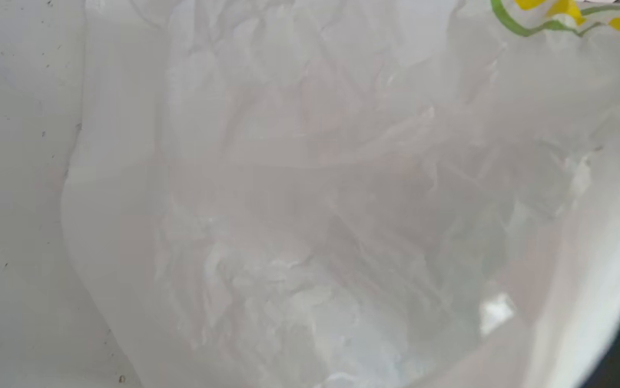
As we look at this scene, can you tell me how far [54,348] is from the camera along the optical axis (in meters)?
0.214

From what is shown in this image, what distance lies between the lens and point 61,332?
0.716 ft

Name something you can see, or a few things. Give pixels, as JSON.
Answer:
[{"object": "bag", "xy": [314, 202]}]

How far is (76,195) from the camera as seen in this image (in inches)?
9.11

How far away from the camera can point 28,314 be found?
0.212 m

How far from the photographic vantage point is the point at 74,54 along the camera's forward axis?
0.268 metres

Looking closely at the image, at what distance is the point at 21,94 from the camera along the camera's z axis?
0.790 feet

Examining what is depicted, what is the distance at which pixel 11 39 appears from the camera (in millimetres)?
247

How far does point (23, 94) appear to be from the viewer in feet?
0.793
